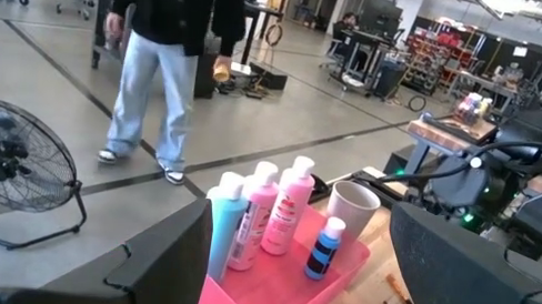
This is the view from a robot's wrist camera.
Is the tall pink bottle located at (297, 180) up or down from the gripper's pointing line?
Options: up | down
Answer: down
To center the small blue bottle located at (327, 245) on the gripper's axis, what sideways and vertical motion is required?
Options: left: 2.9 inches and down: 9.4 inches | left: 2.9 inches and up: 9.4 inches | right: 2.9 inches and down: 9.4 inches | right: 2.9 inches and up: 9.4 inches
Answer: right: 2.9 inches and down: 9.4 inches
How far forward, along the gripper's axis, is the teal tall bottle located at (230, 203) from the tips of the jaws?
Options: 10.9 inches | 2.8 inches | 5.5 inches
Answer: 10.9 inches
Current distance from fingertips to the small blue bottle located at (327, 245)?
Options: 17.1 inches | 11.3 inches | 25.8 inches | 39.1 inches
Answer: 17.1 inches
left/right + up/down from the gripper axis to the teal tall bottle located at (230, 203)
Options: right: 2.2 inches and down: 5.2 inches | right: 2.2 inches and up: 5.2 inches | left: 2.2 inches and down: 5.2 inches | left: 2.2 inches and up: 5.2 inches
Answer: left: 2.2 inches and down: 5.2 inches
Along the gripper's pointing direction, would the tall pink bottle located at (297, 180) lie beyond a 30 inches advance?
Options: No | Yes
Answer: No
